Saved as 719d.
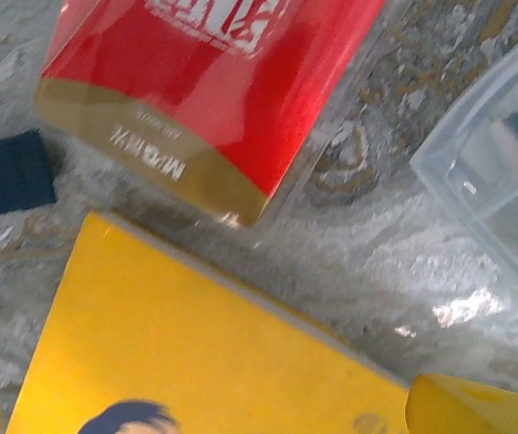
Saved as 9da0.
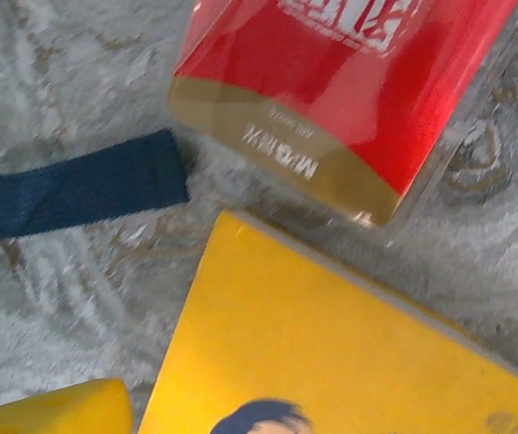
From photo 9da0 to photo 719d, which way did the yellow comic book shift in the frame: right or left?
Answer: left
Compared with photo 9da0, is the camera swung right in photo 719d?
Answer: yes
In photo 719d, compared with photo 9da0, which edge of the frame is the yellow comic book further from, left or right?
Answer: right
